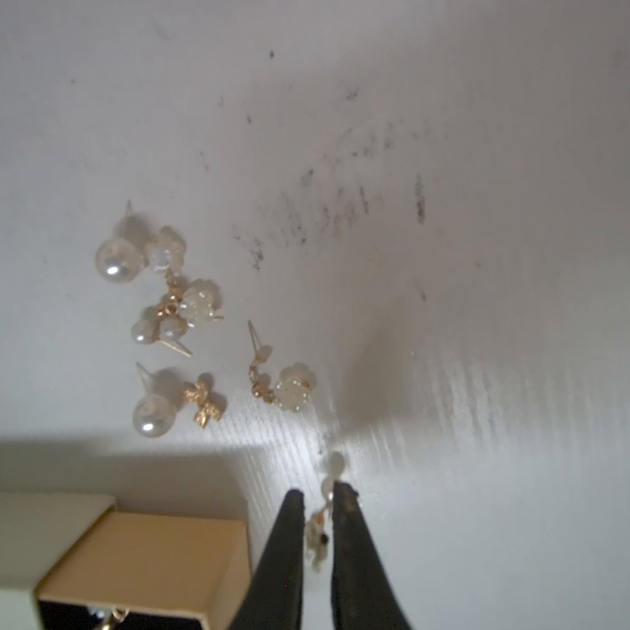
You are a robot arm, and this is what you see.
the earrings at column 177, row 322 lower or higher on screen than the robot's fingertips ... higher
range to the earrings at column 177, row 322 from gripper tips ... 0.066 meters
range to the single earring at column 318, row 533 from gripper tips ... 0.037 meters
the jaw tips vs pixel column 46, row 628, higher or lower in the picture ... higher
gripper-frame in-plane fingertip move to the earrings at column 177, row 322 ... 0.042 meters left and 0.035 meters up
